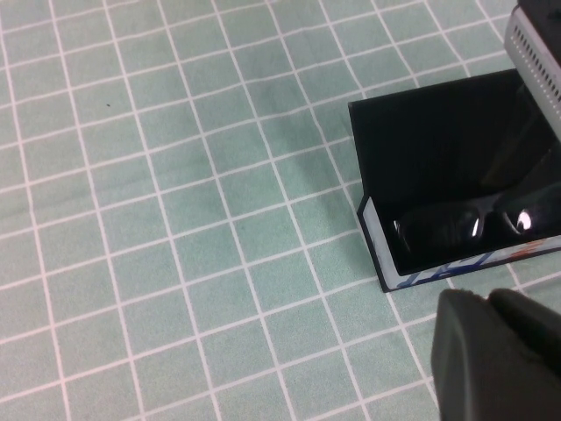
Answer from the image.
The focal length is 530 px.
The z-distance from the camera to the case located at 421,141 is 38 centimeters.
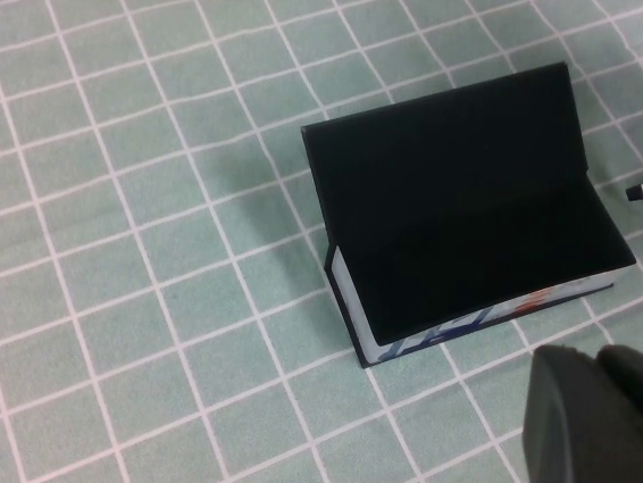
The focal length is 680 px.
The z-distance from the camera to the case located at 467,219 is 39 centimeters.
